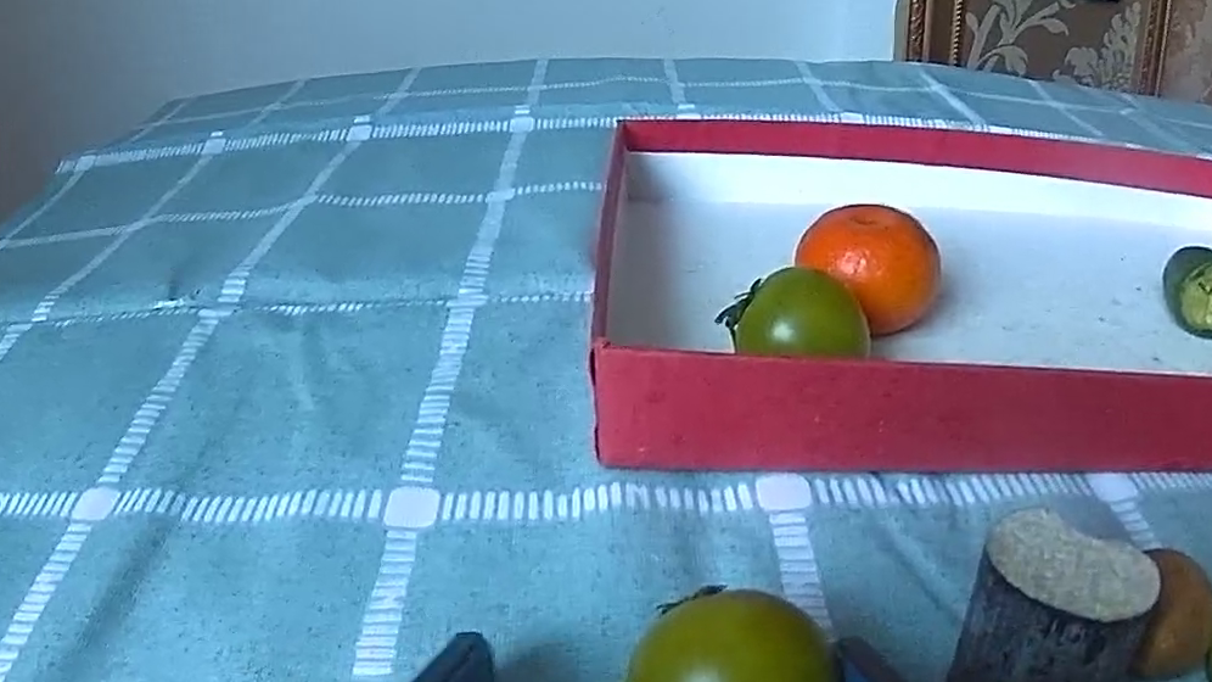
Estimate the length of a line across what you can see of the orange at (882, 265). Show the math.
True span ≈ 4.2 cm
Edges: (825, 213), (928, 307)
Apparent span = √((928 - 825)² + (307 - 213)²) = 139 px
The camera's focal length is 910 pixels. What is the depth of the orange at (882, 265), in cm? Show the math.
Depth = focal length · true span / apparent span = 910 · 4.2 / 139 = 27.5 cm
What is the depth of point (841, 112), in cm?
48.1
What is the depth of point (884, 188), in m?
0.364
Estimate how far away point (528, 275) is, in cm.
31.5
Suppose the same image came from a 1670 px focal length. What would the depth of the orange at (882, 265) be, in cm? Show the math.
Depth = focal length · true span / apparent span = 1670 · 4.2 / 139 = 50.5 cm
